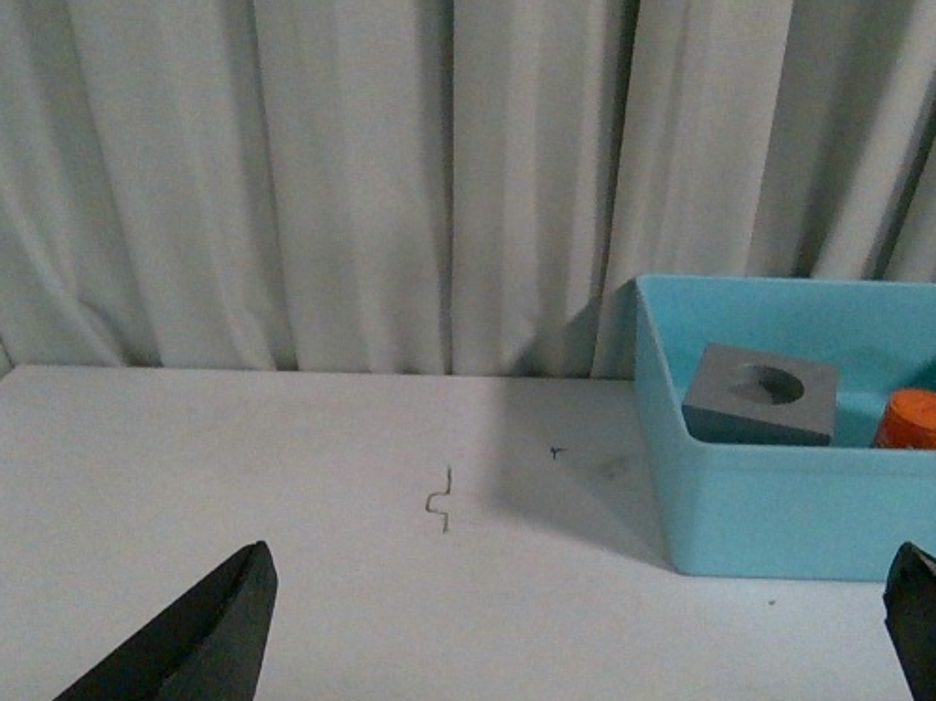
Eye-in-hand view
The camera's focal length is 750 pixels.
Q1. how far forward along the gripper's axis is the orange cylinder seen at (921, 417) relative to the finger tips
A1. 30.7 centimetres

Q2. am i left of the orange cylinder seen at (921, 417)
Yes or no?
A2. yes

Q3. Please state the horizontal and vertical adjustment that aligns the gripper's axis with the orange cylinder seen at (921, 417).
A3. 24.9 centimetres right, 16.9 centimetres down

